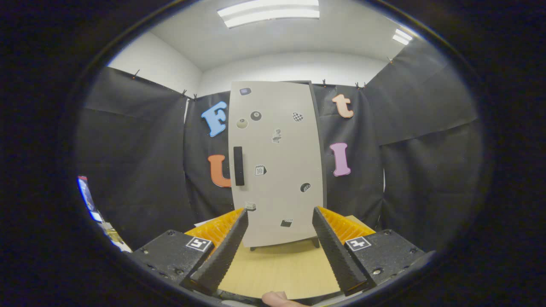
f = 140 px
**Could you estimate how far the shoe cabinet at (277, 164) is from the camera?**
approx. 503 mm

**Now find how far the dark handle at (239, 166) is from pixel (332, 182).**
approx. 852 mm

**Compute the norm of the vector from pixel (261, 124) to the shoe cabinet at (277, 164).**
approx. 181 mm

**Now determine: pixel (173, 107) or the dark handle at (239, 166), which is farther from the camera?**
pixel (173, 107)

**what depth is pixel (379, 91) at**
approx. 798 mm

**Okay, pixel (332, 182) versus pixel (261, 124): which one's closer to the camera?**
pixel (261, 124)

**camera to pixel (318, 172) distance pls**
approx. 538 mm

